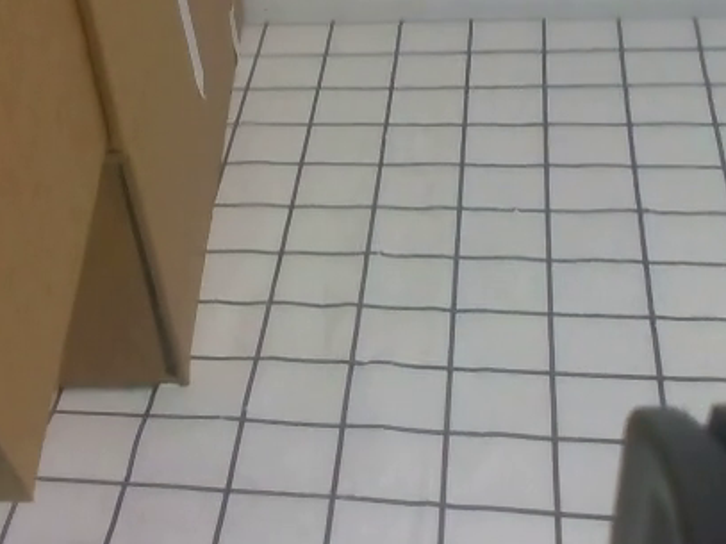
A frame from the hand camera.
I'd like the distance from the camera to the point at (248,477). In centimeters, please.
48.2 cm.
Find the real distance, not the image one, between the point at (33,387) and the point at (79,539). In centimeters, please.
15.7 cm.
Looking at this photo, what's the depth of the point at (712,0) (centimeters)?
72.1 cm.
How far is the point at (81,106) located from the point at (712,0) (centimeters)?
48.4 cm.
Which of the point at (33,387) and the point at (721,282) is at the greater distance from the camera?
The point at (721,282).
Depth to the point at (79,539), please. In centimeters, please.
46.3 cm.
